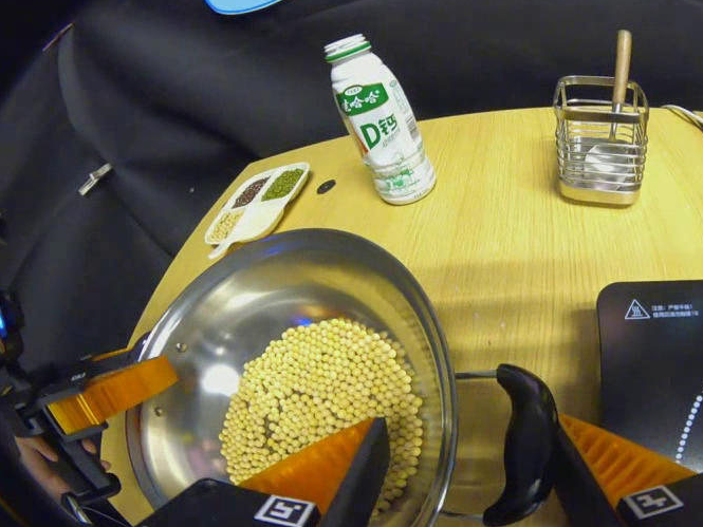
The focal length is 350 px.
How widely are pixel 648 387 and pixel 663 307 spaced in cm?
5.1

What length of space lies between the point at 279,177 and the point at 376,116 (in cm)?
27.0

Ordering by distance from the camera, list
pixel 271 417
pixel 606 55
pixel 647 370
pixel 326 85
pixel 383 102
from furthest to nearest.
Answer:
pixel 326 85 > pixel 606 55 > pixel 383 102 > pixel 271 417 > pixel 647 370

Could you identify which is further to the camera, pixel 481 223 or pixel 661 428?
pixel 481 223

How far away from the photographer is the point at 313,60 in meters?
0.512

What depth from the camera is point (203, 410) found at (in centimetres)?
22.9

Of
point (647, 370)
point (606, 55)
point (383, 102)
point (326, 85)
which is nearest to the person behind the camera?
point (647, 370)

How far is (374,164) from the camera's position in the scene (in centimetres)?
32.3

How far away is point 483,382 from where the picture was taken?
0.191 meters

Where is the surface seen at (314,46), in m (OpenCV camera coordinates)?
(-0.104, -0.428, 0.489)

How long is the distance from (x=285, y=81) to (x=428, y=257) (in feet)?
1.630

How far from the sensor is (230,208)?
52.1 cm

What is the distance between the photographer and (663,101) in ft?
1.132

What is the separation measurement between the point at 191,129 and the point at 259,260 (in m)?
0.533

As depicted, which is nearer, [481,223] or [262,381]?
[262,381]

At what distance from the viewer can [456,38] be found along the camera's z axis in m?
0.429

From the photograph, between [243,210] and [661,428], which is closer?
[661,428]

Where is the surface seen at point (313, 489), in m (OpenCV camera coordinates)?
(-0.019, 0.079, 0.085)

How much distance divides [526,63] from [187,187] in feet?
2.363

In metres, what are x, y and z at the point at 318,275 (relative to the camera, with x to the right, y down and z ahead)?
(-0.023, 0.009, 0.230)

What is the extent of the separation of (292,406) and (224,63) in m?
0.630

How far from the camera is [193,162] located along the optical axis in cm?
64.3

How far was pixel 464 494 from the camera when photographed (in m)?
0.147
